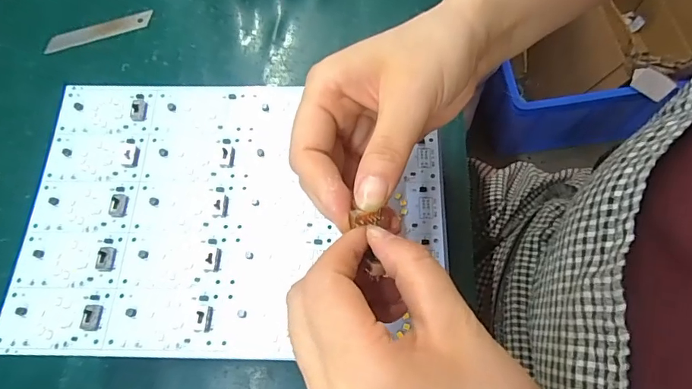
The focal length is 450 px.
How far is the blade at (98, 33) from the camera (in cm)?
42.2
